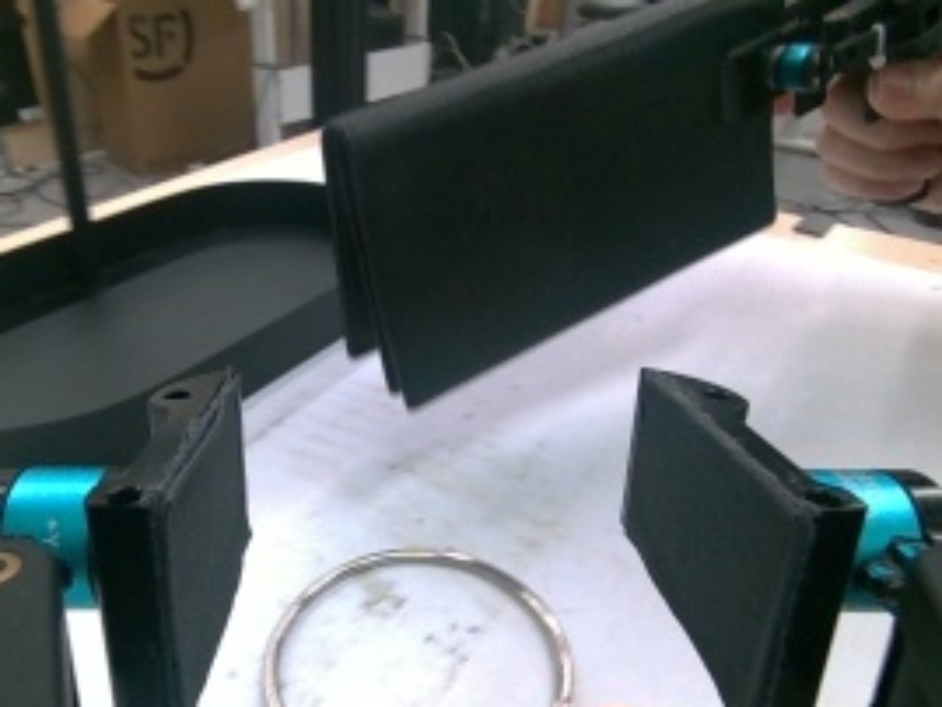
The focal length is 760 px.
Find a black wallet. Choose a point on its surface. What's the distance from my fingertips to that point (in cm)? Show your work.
Where the fingertips would meet: at (436, 469), depth ≈ 11.4 cm
Black wallet: at (537, 183), depth ≈ 25.9 cm
Forward = object depth - fingertip depth = 25.9 - 11.4 = 14.5 cm
Right of the fingertips ≈ 4.7 cm
Down from the fingertips ≈ -8.8 cm
Total distance = √(forward² + right² + down²) = √(14.5² + 4.7² + (-8.8)²) = 17.6 cm
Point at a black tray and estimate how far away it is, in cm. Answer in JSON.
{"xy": [1, 365], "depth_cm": 34.8}
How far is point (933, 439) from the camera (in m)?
0.314
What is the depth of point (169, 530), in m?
0.075
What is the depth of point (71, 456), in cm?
27.4
